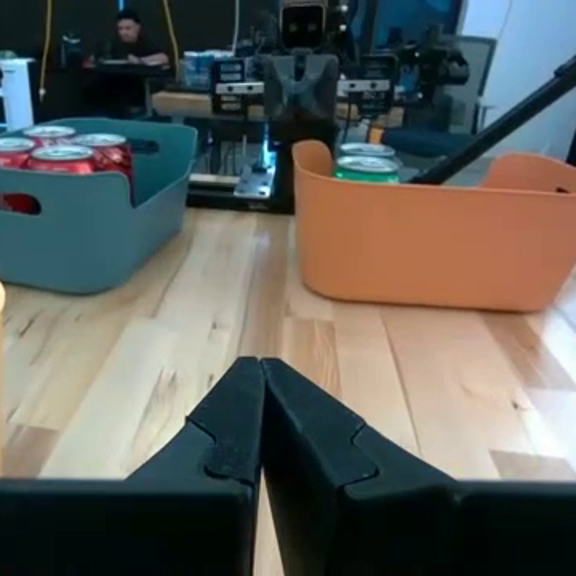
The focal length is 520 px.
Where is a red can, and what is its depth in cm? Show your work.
Position in the image: (56, 159)
Endpoints: (29, 160), (93, 160)
Size in the image = 93 - 29 = 64 px
True size ~ 5.6 cm
Distance = focal length * true size / size in the image = 520 * 5.6 / 64 = 45.5 cm
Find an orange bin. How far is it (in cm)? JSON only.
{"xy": [455, 247], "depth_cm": 46.1}
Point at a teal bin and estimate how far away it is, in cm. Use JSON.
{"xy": [74, 248], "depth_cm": 45.7}
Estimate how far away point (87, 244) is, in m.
0.46
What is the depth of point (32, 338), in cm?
40.8
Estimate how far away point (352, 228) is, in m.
0.46
